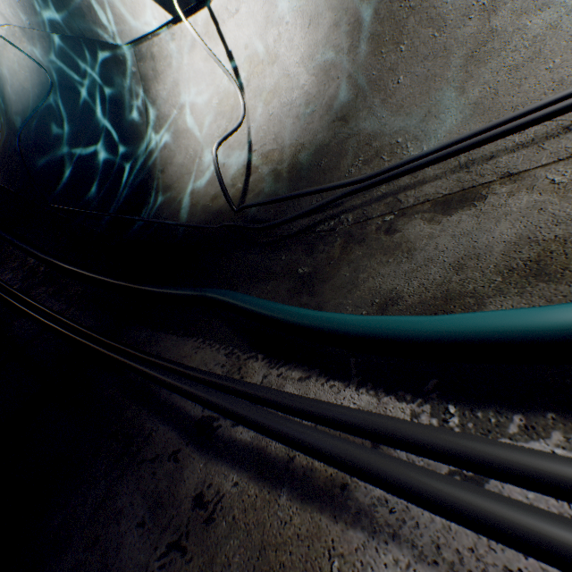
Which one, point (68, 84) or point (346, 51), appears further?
point (68, 84)

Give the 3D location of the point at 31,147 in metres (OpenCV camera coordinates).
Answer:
(-4.09, -2.23, 4.60)

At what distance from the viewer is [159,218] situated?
3.31 metres

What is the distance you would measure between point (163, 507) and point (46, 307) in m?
2.64

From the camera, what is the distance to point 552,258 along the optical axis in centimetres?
82

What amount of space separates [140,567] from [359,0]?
322cm

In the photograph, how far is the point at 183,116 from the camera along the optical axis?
133 inches

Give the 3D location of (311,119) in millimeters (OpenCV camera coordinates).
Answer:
(206, -1350, 2316)

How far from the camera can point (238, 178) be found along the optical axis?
2.78 m

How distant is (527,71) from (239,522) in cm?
210

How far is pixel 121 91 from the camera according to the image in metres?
3.84

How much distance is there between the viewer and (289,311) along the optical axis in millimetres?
1151

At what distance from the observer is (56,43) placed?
4047mm

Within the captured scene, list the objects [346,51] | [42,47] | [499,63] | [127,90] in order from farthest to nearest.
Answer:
[42,47], [127,90], [346,51], [499,63]

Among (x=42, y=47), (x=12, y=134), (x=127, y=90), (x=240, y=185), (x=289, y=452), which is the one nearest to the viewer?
(x=289, y=452)

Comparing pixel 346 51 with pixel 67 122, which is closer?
pixel 346 51

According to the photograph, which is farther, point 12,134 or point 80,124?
point 12,134

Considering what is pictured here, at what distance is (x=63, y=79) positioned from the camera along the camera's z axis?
427 centimetres

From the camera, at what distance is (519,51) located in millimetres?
1351

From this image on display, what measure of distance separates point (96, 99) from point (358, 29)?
154 inches

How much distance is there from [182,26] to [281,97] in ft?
5.11

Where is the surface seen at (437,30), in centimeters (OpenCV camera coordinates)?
(89, -150, 168)

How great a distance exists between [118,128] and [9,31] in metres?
2.58
